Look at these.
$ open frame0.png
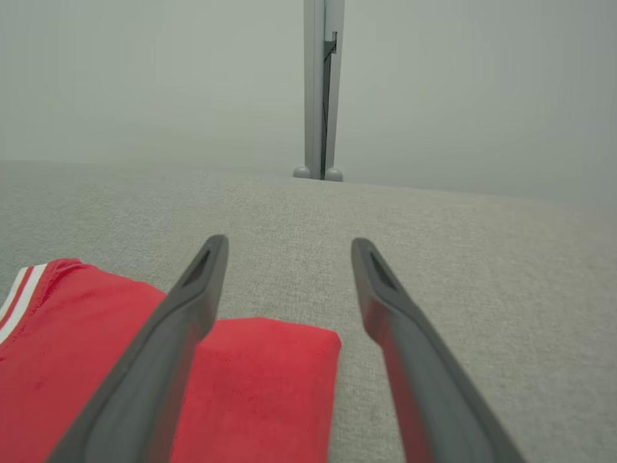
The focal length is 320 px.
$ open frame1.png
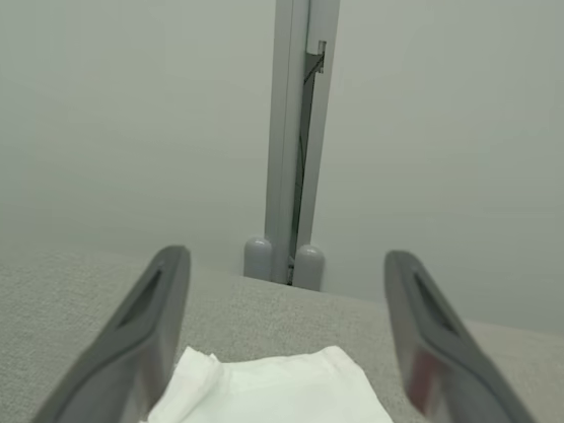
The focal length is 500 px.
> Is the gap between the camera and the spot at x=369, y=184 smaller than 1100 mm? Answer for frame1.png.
Yep
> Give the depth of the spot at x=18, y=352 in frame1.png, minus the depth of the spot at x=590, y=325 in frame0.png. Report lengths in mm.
60
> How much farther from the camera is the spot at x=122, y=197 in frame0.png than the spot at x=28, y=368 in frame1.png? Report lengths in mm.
81
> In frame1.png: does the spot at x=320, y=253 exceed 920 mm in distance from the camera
Nope
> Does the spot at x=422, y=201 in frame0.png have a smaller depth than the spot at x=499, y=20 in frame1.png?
Yep
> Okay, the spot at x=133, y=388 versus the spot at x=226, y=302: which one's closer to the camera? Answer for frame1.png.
spot at x=133, y=388
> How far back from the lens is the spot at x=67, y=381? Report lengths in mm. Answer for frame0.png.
149
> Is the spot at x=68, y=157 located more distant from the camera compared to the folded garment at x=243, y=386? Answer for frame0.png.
Yep
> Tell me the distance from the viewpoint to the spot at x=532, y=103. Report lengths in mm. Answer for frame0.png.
539
